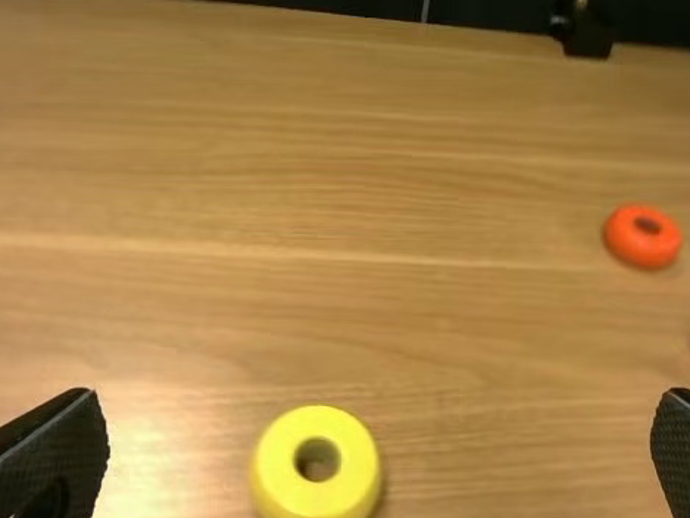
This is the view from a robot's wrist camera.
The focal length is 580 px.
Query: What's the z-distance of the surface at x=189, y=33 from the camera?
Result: About 50.3 centimetres
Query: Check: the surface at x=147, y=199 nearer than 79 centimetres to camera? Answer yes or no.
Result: Yes
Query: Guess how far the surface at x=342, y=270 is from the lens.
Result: About 30.8 centimetres
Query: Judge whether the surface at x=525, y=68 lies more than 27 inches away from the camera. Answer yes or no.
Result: No
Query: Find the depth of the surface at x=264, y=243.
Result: About 31.8 centimetres
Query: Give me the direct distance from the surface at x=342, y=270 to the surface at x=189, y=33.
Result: About 31.5 centimetres
